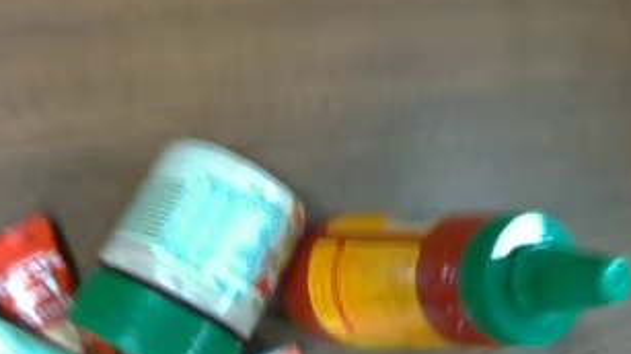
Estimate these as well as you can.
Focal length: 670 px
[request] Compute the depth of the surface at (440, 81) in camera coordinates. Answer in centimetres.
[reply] 37.5
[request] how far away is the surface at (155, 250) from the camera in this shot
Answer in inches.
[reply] 9.4
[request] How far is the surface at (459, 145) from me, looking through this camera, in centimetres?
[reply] 37.3
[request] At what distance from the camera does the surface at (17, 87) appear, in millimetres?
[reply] 286
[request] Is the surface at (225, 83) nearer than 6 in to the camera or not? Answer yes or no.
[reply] No.
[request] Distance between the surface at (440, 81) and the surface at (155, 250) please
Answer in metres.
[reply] 0.203
